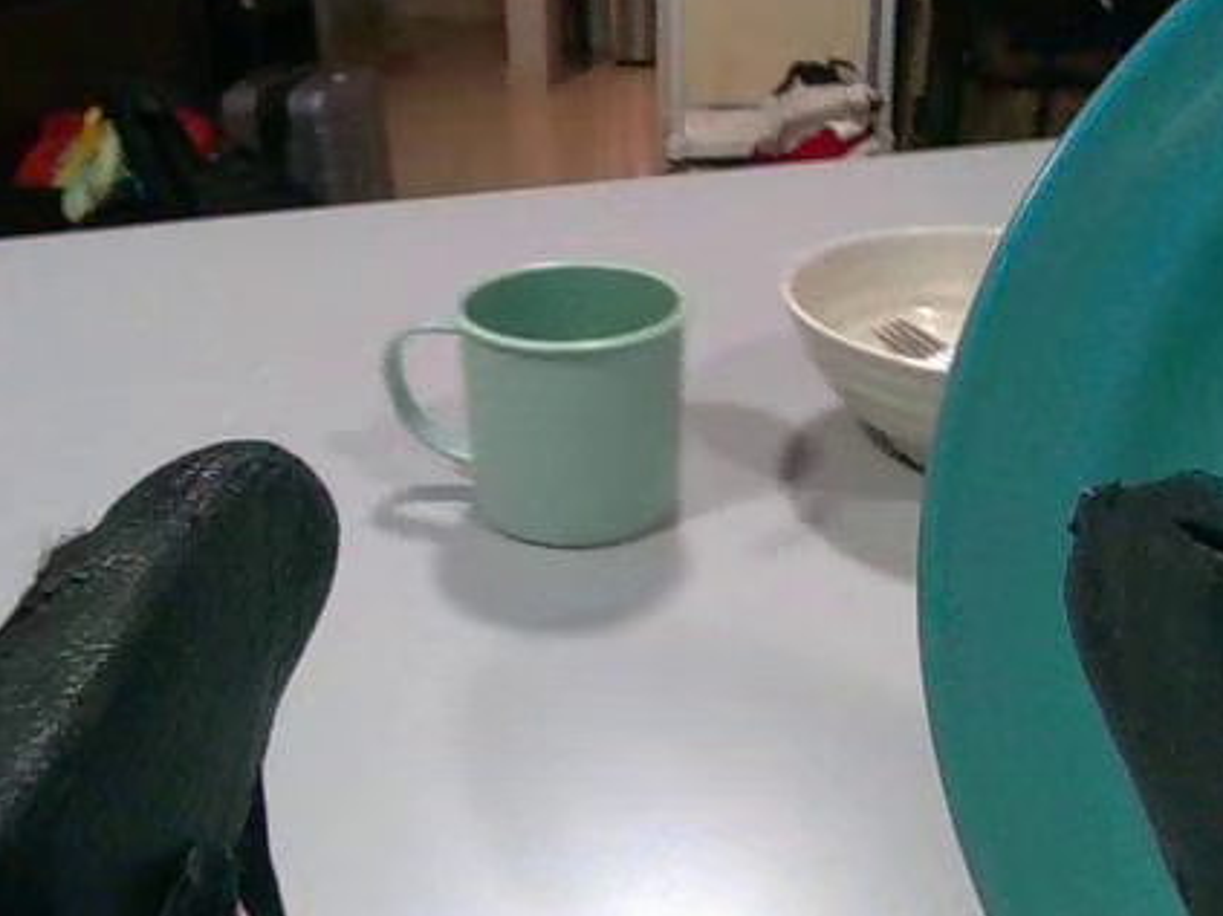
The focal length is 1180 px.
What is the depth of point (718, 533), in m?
0.419
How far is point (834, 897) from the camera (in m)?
0.282
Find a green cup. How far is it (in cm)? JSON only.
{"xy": [571, 437], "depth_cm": 38.2}
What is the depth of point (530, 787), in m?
0.318
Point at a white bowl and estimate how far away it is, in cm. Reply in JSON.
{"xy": [917, 275], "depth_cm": 49.8}
